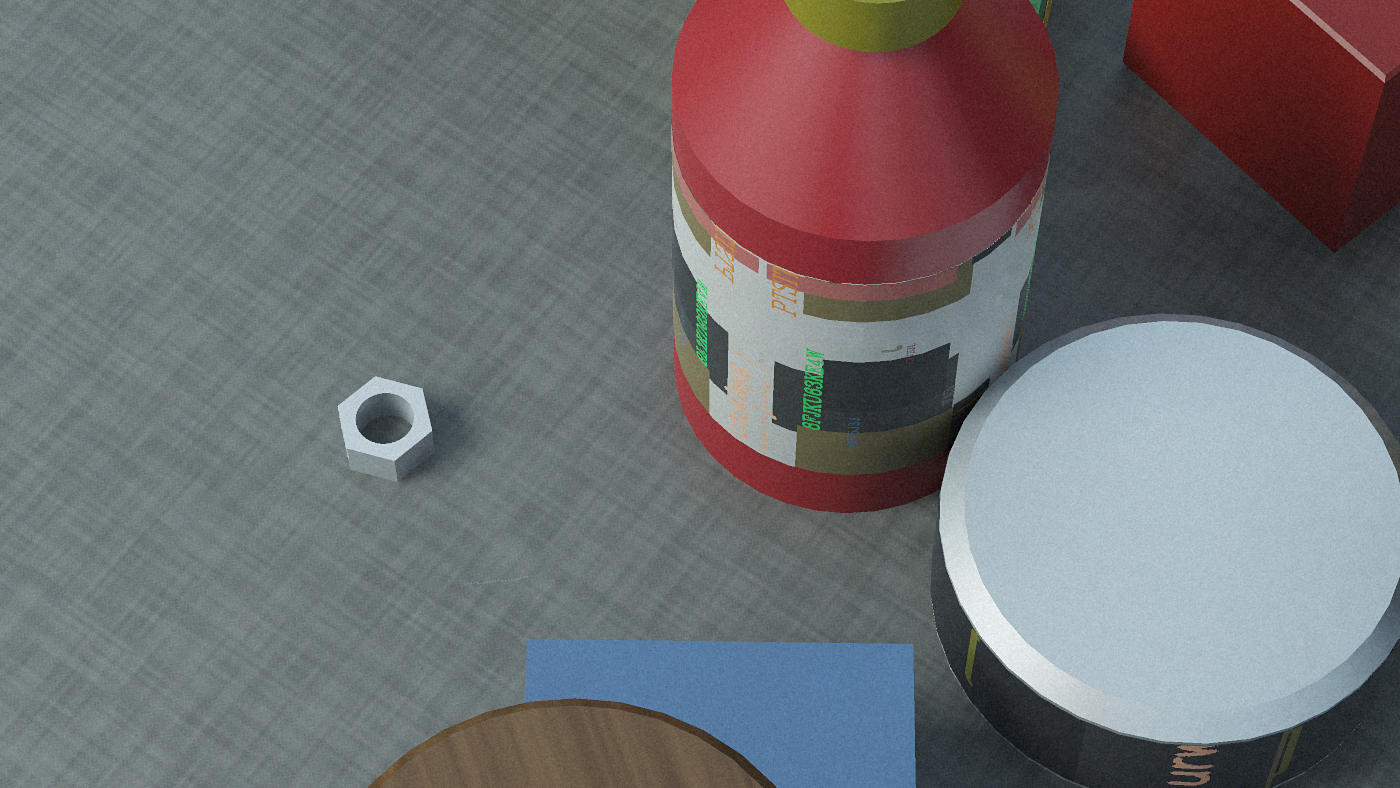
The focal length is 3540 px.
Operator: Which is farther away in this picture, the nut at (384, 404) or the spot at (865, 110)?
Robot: nut at (384, 404)
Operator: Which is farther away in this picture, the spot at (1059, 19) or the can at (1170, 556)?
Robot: spot at (1059, 19)
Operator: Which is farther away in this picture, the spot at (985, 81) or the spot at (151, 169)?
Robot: spot at (151, 169)
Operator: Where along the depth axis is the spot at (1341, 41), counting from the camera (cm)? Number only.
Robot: 63.7
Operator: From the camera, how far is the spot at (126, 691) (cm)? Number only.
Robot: 63.7
